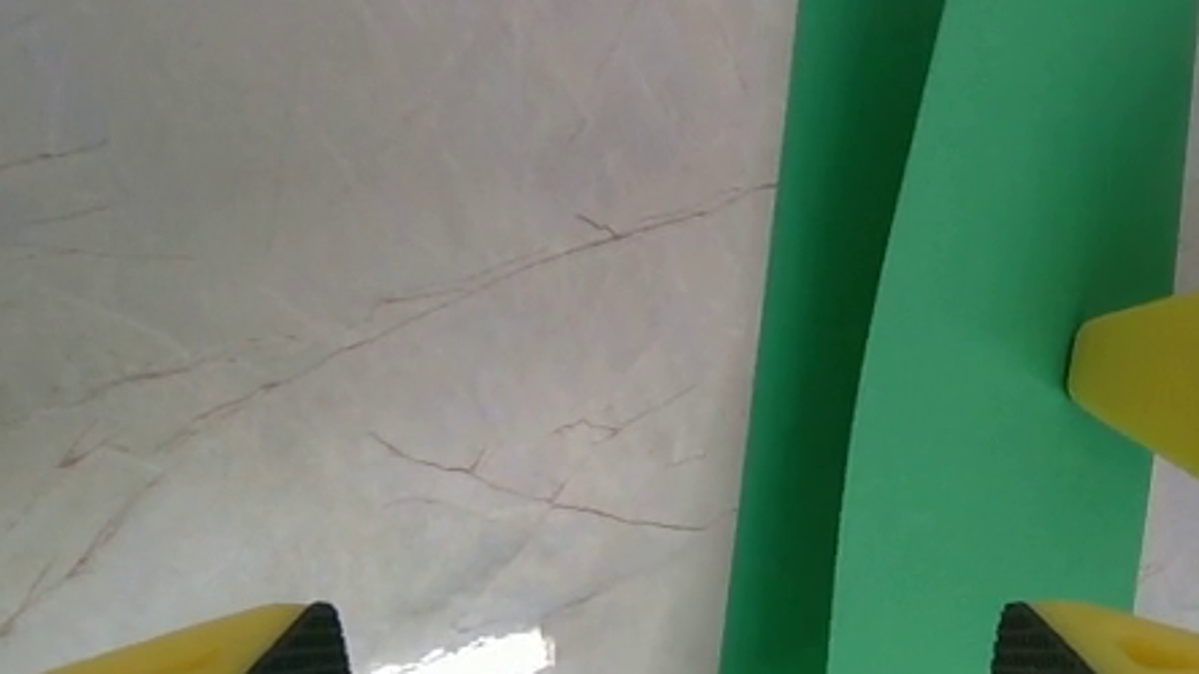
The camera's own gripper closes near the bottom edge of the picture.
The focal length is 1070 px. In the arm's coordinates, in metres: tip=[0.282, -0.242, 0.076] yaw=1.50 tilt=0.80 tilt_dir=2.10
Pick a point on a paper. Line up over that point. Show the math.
Paper: pixel (1000, 415)
Spot straight below the gripper: (373, 516)
Gap right in the picture ≈ 0.109 m
Gap up in the picture ≈ 0.002 m
Picture right, in the arm's axes = (cos(yaw), sin(yaw)) = (cos(1.50), sin(1.50)) = (0.071, 0.997)
Picture up, in the arm's axes = (-sin(yaw), cos(yaw)) = (-0.997, 0.071)
Move = gap right · picture right + gap up · picture up = 0.109 · (0.071, 0.997) + 0.002 · (-0.997, 0.071) = (0.006, 0.109) m
Target = tip + move = (0.282, -0.242) + (0.006, 0.109) = (0.288, -0.133) m
Length of the move = √(0.006² + 0.109²) = 0.109 m
Lined up to begin with (within 0.02 m)? 0.109 ≥ 0.02, so no
